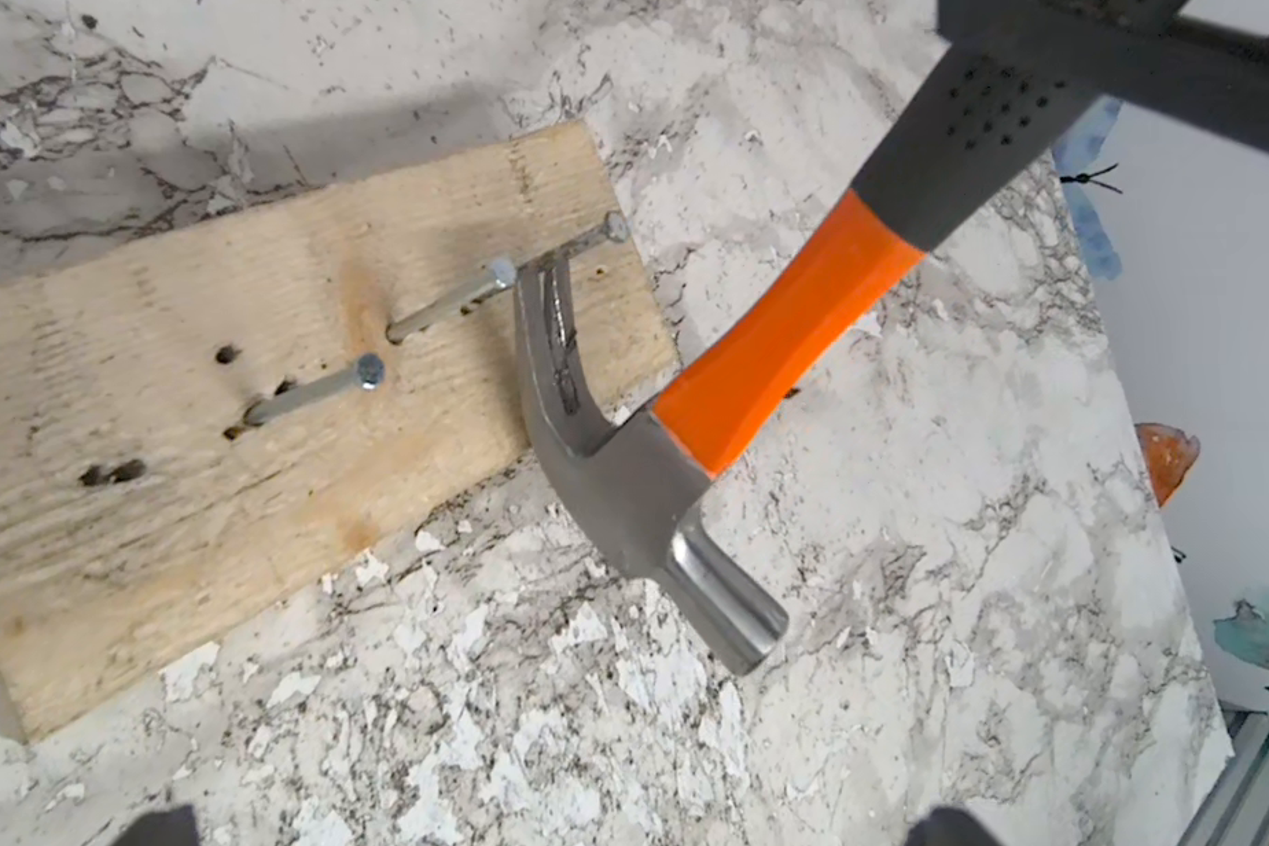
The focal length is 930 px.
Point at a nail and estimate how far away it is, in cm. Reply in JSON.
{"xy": [490, 278], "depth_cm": 25.1}
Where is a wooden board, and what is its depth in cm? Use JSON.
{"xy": [24, 386], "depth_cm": 18.1}
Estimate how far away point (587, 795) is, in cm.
28.8
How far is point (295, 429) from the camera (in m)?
0.214
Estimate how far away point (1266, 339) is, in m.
0.623
